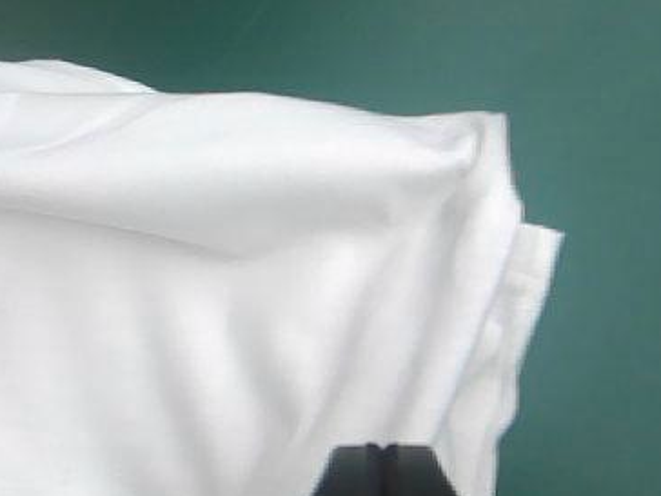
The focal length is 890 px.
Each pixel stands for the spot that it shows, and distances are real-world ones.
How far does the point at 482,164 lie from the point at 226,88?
0.093 metres

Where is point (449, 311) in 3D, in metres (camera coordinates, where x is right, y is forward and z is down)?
(0.034, 0.251, 0.018)

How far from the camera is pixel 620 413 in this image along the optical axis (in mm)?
258

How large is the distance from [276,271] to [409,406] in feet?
0.186

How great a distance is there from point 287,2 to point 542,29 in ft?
0.283

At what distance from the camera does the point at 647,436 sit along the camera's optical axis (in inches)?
10.06

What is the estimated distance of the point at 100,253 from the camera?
0.277 m

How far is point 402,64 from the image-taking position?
0.299 meters

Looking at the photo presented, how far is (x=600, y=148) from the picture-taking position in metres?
0.282

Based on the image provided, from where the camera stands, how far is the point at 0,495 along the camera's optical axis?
0.259 m

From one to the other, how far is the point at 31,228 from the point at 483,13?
0.161 metres

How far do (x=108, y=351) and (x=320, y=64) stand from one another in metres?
0.116

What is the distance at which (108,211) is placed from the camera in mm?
269

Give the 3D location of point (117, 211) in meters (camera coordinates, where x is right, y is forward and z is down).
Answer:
(-0.063, 0.269, -0.011)

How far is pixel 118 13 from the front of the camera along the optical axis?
1.042ft

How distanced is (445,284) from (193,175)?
0.260 ft

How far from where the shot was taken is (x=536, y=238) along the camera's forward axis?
273 millimetres

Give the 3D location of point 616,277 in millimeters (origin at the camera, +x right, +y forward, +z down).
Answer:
(87, 270, 9)
